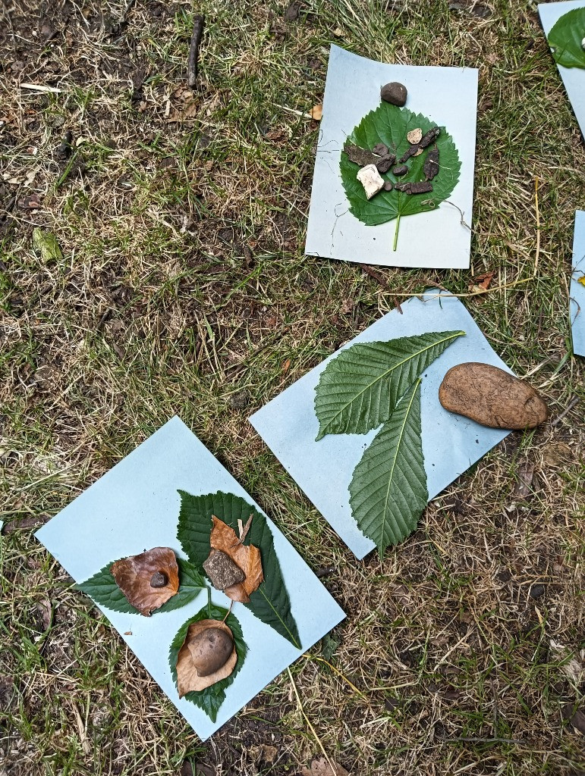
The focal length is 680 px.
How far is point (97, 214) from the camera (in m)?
0.579
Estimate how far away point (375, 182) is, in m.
0.558
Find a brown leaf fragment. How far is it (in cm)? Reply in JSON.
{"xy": [239, 558], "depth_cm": 54.1}
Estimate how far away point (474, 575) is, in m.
0.546
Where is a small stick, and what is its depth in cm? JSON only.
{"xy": [194, 51], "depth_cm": 58.2}
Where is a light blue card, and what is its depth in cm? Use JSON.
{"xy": [152, 524], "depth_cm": 55.7}
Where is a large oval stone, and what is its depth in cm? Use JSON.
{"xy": [492, 397], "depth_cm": 53.8}
